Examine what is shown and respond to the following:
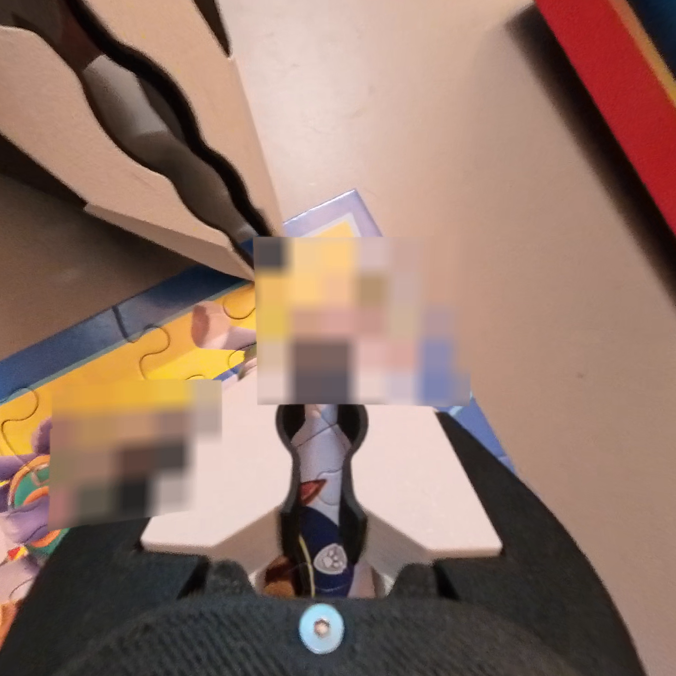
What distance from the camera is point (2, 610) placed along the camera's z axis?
0.130 meters

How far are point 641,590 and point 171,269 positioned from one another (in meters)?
0.233

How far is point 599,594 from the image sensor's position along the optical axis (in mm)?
56

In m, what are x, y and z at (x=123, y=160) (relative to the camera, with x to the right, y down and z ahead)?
(-0.064, -0.052, 0.114)

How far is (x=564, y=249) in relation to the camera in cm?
17.2

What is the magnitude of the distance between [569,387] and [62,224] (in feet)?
0.754

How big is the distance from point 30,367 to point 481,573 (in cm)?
18.0

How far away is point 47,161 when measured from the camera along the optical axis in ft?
0.344

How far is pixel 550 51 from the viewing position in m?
0.191

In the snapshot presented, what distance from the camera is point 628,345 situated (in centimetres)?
16.4

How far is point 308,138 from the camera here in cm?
17.7

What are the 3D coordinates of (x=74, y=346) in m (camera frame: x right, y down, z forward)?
(-0.112, 0.005, 0.153)

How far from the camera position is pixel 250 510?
0.066 m

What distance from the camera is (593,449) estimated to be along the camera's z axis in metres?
0.155

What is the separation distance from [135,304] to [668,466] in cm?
23.3

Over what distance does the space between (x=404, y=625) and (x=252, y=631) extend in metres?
0.020

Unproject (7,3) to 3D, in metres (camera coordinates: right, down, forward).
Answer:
(-0.089, -0.088, 0.105)
